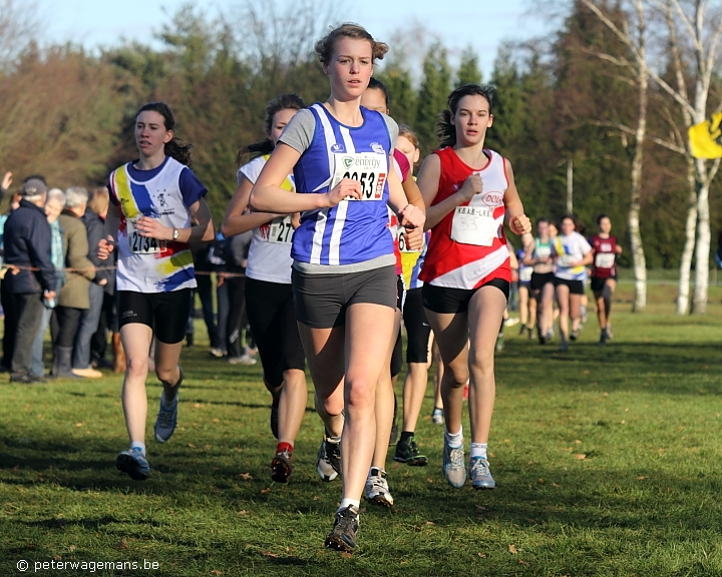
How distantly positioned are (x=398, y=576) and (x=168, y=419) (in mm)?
3705

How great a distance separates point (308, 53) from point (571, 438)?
34.4 meters

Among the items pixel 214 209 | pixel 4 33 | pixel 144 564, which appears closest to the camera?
pixel 144 564

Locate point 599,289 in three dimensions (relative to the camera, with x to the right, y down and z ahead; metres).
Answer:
(4.15, 0.01, 20.69)

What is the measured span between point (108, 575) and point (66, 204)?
988cm

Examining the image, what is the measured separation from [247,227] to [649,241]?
5490cm

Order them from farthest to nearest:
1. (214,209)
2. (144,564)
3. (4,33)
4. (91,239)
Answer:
(214,209), (4,33), (91,239), (144,564)

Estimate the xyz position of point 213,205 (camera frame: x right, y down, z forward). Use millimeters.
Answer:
(-6067, -3394, 48688)

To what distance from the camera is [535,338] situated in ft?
73.5

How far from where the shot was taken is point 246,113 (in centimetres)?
4334

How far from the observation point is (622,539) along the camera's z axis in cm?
530

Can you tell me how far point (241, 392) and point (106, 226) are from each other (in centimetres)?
504

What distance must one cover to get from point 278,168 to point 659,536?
2.38 metres

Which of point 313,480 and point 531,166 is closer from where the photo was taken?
point 313,480

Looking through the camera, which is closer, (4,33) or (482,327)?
(482,327)

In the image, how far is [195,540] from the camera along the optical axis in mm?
5316

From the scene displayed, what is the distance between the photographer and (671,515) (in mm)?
5844

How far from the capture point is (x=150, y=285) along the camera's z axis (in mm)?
7246

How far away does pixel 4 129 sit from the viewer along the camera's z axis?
4316cm

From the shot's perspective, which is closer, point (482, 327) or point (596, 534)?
point (596, 534)

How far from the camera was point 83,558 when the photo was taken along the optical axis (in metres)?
4.94

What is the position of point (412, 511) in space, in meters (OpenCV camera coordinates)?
(0.26, 1.14, 6.04)

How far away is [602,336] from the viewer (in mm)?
20094
